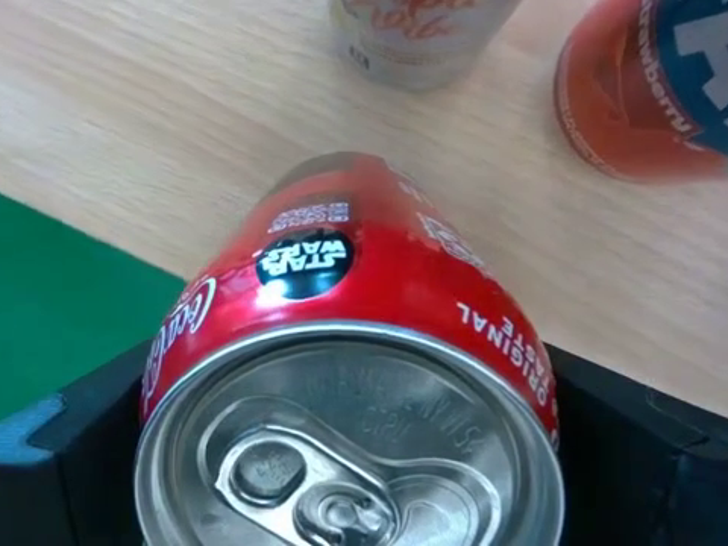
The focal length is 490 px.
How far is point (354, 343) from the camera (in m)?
0.065
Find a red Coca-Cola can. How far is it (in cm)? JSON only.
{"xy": [349, 288], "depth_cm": 6.5}
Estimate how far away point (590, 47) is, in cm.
13.8
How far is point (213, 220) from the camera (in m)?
0.189
